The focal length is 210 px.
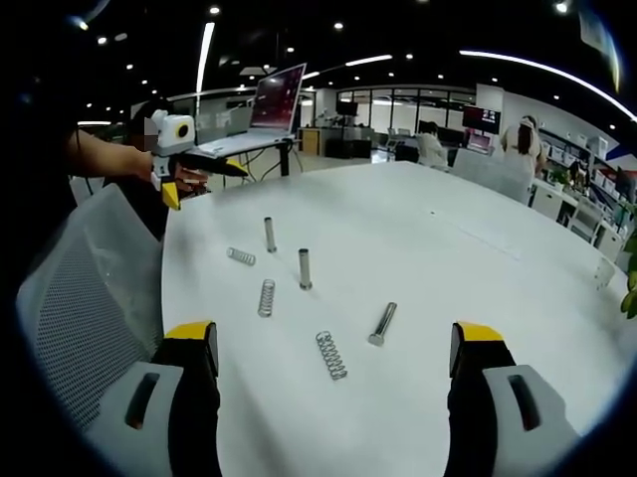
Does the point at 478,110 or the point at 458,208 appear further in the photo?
the point at 478,110

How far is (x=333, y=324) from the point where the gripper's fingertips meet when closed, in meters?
0.102

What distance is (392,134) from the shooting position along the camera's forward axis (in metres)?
5.090

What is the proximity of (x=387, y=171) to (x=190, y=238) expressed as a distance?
0.776 meters

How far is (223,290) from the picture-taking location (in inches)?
10.00

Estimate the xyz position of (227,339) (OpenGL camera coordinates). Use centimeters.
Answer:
(-10.9, -11.4, -19.1)

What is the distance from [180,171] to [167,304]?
0.783ft

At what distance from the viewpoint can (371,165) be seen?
0.947 metres

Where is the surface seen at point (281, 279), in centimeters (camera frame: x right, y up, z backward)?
(-6.4, -6.2, -28.2)

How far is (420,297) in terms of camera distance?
252 mm

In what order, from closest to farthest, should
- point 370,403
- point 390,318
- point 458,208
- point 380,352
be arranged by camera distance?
point 370,403 < point 380,352 < point 390,318 < point 458,208

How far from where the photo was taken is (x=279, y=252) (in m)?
0.336

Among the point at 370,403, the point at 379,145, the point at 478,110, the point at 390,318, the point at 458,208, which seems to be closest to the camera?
the point at 370,403

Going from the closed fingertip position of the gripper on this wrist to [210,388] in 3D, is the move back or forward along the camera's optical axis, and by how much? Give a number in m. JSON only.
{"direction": "back", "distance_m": 0.080}

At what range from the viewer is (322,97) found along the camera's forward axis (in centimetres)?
529.1

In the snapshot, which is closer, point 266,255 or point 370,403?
point 370,403

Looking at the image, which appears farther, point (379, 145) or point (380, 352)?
point (379, 145)

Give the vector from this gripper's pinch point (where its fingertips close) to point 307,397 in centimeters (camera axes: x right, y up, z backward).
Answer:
(-2.2, -8.2, -1.8)

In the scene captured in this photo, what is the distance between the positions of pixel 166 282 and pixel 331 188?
0.504 meters

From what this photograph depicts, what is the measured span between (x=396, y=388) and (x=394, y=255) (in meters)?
0.218

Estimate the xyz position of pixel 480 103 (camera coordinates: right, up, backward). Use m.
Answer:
(3.874, 3.333, -3.522)

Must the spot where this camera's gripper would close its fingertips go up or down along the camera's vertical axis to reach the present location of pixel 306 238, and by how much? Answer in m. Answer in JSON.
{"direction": "up", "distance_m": 0.054}

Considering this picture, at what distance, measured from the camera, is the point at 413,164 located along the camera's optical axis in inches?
41.88

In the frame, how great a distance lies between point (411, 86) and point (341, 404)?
22.184ft

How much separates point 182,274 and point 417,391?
0.349m

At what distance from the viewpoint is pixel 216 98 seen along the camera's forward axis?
13.769 ft

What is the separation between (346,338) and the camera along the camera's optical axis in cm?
20.3
